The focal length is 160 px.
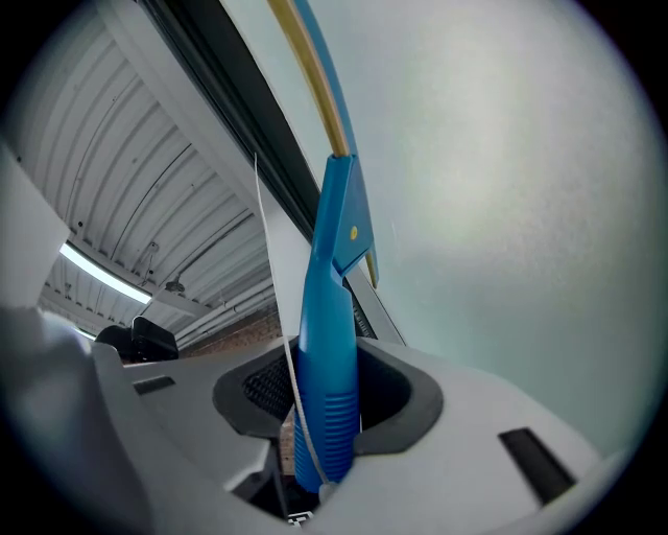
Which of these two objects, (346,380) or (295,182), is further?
(295,182)

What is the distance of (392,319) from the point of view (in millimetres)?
381

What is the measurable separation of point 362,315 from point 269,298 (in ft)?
5.620

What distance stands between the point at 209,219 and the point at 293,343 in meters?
1.673

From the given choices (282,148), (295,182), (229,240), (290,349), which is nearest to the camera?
(290,349)

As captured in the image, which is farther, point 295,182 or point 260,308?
point 260,308

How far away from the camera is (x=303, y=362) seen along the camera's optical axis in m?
0.079

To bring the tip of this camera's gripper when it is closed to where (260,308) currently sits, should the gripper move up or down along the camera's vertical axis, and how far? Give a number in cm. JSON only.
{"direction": "down", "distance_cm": 53.9}

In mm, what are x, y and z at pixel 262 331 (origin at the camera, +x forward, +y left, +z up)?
(1858, 901, -864)

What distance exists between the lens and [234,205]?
1244 mm

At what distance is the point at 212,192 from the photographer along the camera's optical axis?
1074 mm

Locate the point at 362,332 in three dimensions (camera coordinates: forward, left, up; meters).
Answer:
(0.401, -0.083, -0.182)

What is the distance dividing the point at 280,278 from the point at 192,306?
87.96 inches

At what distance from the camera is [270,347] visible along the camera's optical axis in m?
0.077

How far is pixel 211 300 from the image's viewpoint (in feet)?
6.703

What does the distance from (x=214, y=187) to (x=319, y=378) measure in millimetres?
1544

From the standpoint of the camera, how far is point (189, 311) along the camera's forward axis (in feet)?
5.782

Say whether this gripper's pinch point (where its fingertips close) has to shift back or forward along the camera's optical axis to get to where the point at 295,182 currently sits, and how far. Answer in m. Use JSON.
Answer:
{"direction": "forward", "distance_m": 0.247}

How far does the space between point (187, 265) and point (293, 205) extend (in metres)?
1.946

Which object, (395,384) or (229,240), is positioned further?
(229,240)

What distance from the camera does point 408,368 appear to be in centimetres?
6.1

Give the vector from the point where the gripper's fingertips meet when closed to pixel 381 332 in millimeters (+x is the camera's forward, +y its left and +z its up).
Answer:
(271, -134, -121)

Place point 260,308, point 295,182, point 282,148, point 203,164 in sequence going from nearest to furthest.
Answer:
point 282,148
point 295,182
point 203,164
point 260,308

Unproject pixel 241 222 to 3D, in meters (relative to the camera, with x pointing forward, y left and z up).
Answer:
(1.397, 0.888, 0.424)

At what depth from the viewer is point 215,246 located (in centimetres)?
145.9

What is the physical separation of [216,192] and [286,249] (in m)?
0.984

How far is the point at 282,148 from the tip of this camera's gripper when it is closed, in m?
0.361
